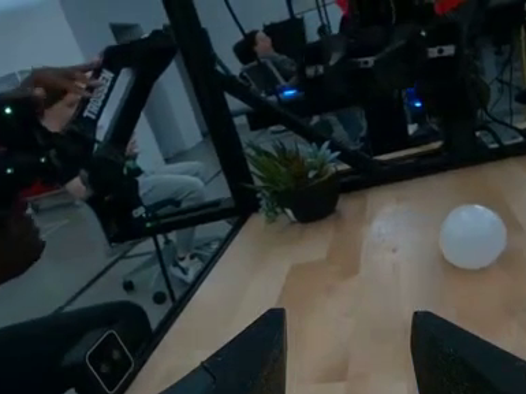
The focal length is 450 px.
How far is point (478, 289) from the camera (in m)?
0.385
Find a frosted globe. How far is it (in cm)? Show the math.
Position in the image: (473, 240)
Opposite edges: (440, 237), (506, 237)
Apparent size = 506 - 440 = 66 px
True size: about 5.7 cm
Depth = focal length * true size / apparent size = 450 * 5.7 / 66 = 38.9 cm
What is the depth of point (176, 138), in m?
4.641
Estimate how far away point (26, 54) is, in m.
4.073
